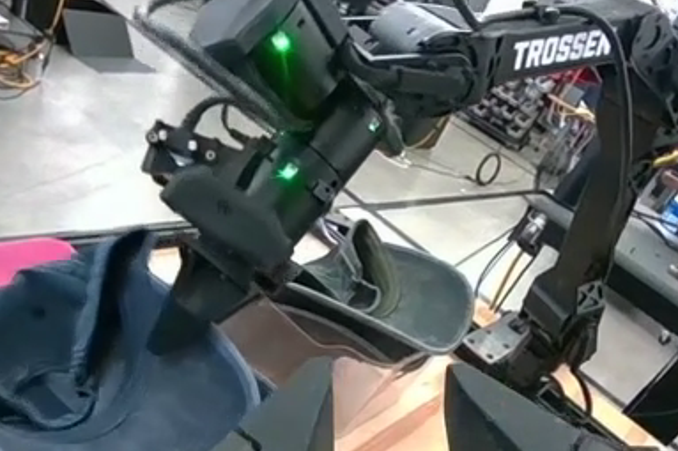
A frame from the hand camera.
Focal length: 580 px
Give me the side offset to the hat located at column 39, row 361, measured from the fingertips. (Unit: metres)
0.217 metres left

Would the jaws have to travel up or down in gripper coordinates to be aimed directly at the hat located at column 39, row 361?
down

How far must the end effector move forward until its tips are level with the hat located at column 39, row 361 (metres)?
about 0.247 metres

